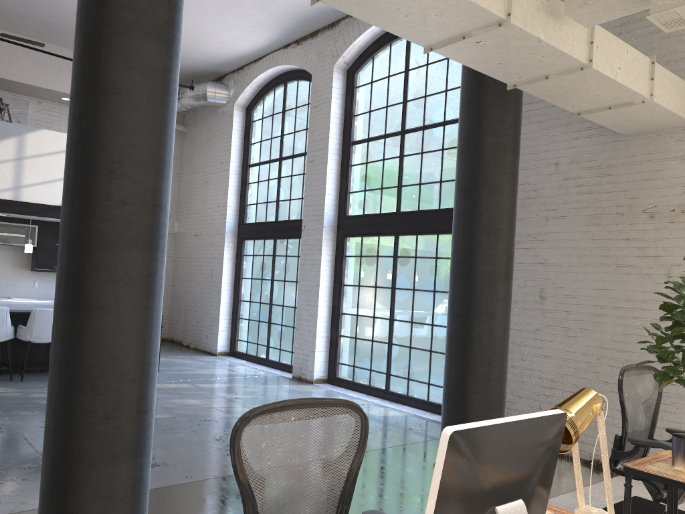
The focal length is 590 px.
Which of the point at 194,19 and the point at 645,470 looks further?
the point at 194,19

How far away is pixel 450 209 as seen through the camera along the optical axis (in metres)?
7.25

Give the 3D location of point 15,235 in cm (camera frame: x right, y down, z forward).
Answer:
(-569, -53, 1030)

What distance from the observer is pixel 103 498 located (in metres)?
2.86

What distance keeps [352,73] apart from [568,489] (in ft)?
21.3

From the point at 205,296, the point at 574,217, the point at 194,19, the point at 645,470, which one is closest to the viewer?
the point at 645,470

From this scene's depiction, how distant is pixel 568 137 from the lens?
19.1 ft

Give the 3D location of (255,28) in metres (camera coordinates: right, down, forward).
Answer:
(-1.37, -3.74, 9.33)

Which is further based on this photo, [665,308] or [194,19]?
[194,19]

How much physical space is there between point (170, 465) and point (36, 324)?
3994mm

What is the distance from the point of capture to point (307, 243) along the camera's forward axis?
9.07 meters

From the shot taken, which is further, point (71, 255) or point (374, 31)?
point (374, 31)

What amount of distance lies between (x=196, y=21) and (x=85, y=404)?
7860 mm

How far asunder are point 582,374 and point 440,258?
94.1 inches

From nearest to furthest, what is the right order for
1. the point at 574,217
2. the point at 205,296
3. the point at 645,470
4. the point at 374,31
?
the point at 645,470 < the point at 574,217 < the point at 374,31 < the point at 205,296

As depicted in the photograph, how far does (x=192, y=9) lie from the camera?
8.79 metres

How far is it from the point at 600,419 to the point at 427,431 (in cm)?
466

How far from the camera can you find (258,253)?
10.8 m

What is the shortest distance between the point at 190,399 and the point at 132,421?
431 cm

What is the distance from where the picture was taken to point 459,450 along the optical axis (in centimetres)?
131

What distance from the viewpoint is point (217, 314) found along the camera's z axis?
11.1 metres

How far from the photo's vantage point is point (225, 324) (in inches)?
440

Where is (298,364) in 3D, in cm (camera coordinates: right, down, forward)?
(-68, 150, 905)
